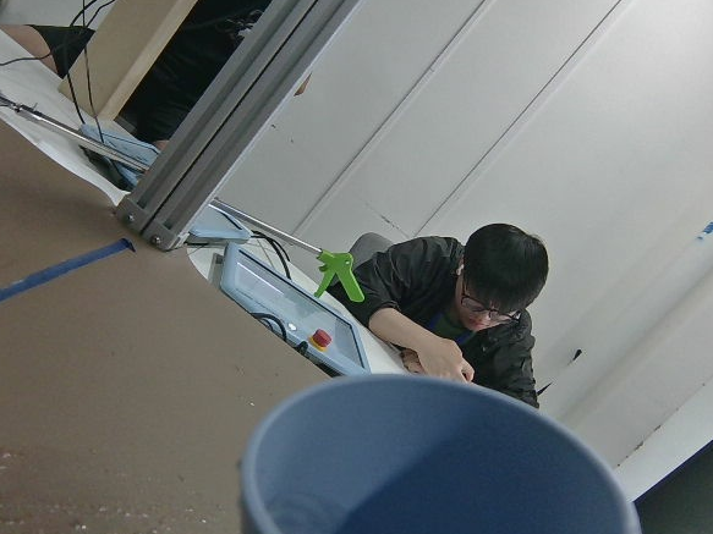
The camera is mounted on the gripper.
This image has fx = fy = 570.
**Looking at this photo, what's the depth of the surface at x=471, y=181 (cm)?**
around 248.6cm

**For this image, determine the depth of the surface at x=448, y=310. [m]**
around 1.449m

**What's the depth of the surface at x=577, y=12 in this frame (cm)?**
around 234.6cm

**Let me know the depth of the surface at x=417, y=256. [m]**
around 1.446m

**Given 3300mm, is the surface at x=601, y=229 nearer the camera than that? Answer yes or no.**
yes

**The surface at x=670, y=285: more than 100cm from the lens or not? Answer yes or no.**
yes

